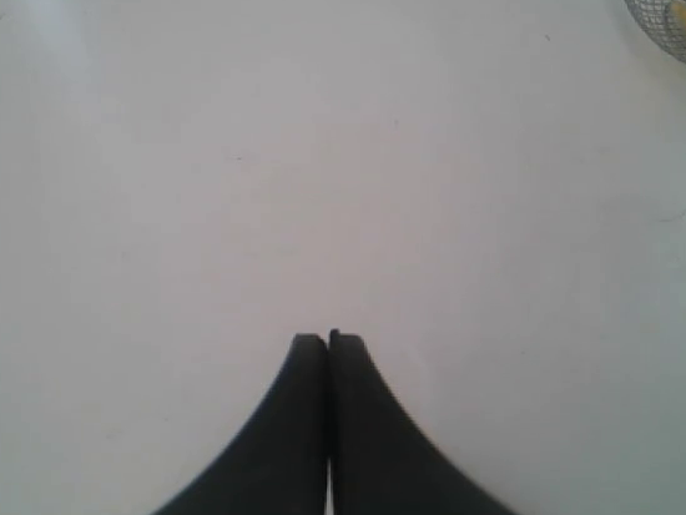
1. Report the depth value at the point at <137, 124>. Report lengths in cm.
Looks like 32.9 centimeters.
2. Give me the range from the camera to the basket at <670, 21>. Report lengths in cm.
Estimated at 36.2 centimeters.
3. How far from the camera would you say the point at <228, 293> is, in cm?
Roughly 25.6 centimeters.
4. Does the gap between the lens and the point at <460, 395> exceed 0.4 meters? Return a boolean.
false
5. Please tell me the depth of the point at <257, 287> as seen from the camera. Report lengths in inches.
10.2 inches, roughly.
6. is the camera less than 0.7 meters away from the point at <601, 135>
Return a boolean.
true
